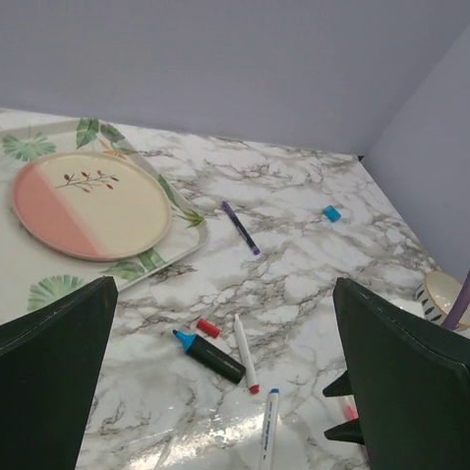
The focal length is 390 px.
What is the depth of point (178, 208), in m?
0.603
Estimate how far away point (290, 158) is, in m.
0.861
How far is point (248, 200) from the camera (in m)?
0.701
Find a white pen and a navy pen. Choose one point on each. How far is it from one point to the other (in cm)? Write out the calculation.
White pen: at (242, 341), depth ≈ 49.0 cm
Navy pen: at (198, 348), depth ≈ 45.1 cm
Gap in the image plane ≈ 5.2 cm
Depth gap = 49.0 − 45.1 = 3.9 cm
Straight-line distance = √(gap in the image plane² + depth gap²) = √(5.2² + 3.9²) = 6.5 cm
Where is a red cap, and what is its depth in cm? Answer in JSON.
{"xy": [209, 328], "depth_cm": 48.4}
